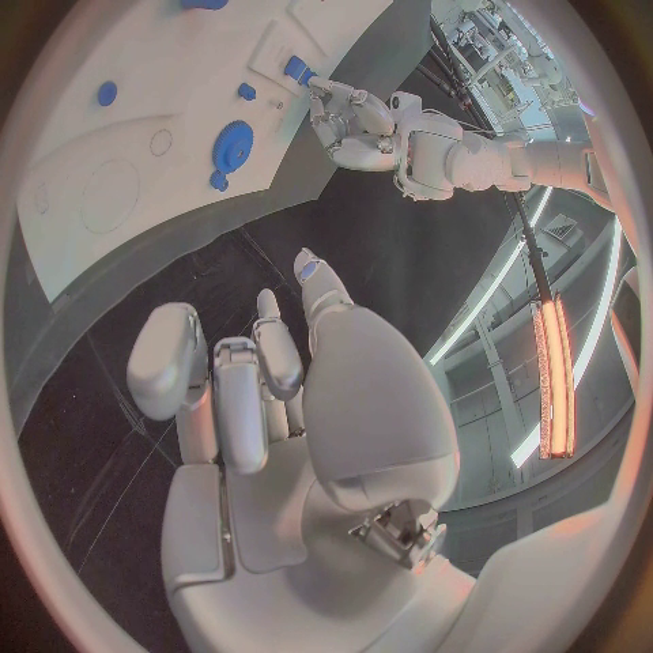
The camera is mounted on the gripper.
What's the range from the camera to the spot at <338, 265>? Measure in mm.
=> 974 mm
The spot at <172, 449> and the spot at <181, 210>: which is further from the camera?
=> the spot at <172, 449>
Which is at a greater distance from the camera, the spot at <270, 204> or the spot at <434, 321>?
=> the spot at <434, 321>
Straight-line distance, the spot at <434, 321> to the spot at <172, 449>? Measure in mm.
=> 1456 mm
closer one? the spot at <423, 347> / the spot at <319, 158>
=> the spot at <319, 158>
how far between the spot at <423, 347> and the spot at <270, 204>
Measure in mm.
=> 1182 mm
